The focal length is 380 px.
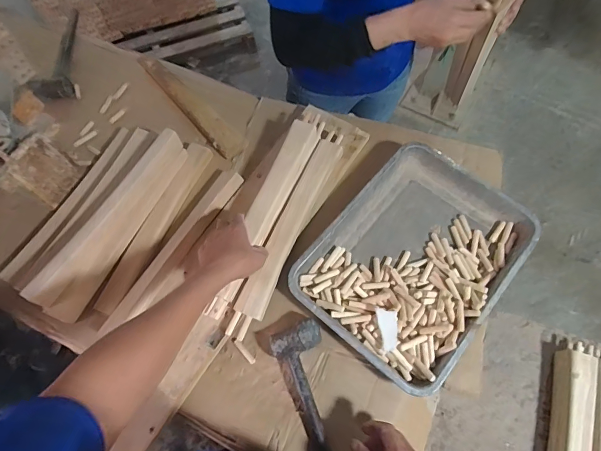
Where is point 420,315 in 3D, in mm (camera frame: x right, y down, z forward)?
(198, 148, 622)

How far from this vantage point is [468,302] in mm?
622

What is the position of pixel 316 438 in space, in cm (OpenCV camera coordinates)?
(2.4, 32.3, 57.6)

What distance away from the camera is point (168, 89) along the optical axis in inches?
34.22

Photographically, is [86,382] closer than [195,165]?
Yes

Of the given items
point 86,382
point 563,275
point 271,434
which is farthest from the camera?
point 563,275

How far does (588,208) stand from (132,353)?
1.781m

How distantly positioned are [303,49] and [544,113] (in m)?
1.561

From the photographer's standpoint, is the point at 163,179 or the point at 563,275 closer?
the point at 163,179

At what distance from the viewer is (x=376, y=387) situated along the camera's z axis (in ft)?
2.006

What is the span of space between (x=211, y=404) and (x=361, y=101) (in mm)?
782

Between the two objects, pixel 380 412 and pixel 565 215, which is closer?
pixel 380 412

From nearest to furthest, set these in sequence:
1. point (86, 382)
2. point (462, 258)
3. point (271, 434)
point (86, 382), point (271, 434), point (462, 258)

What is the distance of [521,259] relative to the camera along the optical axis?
63.8cm

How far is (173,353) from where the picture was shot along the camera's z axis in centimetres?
44.5

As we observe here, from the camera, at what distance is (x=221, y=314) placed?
2.113ft

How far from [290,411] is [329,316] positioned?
16.3 centimetres

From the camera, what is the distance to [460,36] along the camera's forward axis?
0.575 metres

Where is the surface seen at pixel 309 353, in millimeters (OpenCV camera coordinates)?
(15, 216, 640)

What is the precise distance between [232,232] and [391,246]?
0.974 ft

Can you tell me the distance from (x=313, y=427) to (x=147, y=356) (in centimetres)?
30.2

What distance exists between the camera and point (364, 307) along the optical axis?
0.628m

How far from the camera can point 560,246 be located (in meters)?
1.501
